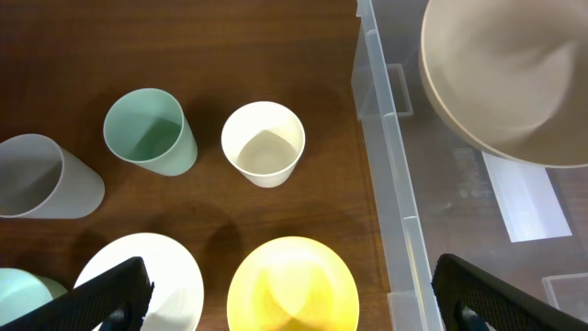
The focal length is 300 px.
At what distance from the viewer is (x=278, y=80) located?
1.303ft

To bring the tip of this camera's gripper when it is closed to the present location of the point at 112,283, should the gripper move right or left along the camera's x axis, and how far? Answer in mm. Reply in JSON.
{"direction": "left", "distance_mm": 46}

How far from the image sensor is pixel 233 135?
305 mm

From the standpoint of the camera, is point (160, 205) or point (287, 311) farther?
point (160, 205)

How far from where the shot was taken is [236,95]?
0.39 m

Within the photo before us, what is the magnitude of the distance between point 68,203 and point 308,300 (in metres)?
0.26

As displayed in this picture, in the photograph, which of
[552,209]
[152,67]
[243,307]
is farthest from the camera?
[152,67]

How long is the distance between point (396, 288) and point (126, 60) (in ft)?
1.44

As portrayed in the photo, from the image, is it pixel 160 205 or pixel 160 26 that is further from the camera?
pixel 160 26

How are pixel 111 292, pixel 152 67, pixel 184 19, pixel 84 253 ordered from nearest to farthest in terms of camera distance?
1. pixel 111 292
2. pixel 84 253
3. pixel 152 67
4. pixel 184 19

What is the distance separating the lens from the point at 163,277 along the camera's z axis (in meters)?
0.31

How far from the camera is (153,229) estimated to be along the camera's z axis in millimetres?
332

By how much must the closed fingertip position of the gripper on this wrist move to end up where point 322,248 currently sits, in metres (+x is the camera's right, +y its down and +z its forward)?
(0.027, 0.045, 0.191)

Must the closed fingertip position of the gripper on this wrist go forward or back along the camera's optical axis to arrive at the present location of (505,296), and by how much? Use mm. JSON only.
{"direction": "back", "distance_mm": 29}

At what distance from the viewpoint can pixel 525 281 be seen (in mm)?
321

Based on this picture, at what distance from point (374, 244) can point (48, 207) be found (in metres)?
0.32

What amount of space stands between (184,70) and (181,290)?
0.28 meters

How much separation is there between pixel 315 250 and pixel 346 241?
5.5 cm

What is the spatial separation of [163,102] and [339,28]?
0.27 metres

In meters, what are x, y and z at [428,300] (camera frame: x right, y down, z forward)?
(0.088, 0.088, 0.195)

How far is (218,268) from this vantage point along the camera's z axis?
321mm

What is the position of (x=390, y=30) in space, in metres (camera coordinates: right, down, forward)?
(0.109, -0.155, 0.339)

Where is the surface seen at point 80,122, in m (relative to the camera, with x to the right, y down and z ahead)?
(-0.271, -0.055, 0.372)

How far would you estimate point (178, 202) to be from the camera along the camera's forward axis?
13.48 inches

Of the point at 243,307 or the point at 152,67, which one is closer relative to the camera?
the point at 243,307

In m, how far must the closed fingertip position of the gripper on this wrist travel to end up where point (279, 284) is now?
0.24

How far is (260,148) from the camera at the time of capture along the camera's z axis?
0.36m
